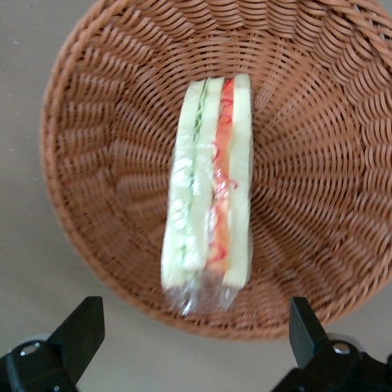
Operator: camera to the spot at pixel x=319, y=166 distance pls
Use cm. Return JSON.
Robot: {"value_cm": 25.1}
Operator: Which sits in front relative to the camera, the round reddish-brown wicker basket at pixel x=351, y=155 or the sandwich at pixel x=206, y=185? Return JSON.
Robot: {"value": "sandwich"}
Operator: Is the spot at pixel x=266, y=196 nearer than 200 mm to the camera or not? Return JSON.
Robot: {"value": false}
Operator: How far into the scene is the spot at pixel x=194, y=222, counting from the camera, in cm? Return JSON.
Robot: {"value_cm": 18.5}
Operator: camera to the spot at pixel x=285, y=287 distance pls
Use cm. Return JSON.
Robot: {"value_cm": 28.2}
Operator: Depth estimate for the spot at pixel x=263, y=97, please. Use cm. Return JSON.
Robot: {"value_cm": 24.5}
